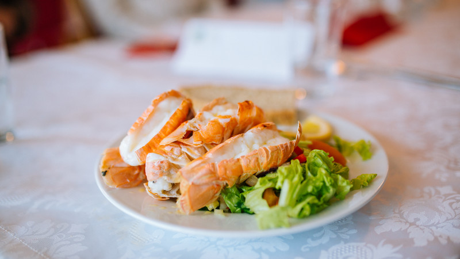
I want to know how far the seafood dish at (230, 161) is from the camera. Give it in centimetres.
41.8

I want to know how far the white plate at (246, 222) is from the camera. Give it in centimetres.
40.8

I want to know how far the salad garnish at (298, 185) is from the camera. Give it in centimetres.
41.4

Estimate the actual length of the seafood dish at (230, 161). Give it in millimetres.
240

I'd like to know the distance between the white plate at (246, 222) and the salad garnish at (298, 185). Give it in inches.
2.1

